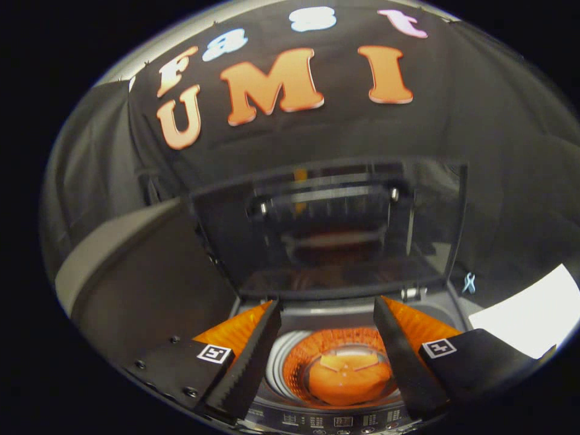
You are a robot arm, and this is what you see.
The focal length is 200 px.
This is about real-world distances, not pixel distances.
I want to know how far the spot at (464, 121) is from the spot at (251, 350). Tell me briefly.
About 94.5 cm.
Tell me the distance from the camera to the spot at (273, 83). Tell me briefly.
About 56.0 cm from the camera.
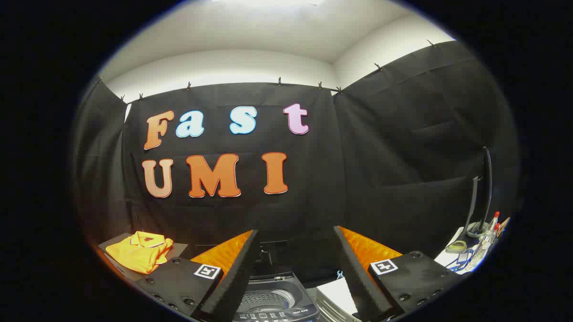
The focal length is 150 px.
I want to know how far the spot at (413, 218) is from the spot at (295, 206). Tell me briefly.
About 84.4 cm.
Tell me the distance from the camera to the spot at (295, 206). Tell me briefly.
About 106.7 cm from the camera.
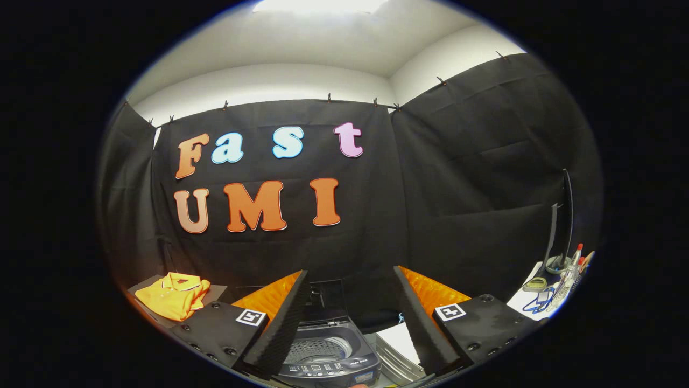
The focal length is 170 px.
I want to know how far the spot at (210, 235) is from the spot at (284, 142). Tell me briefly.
About 85.1 cm.
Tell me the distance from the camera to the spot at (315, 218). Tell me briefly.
About 103.0 cm from the camera.
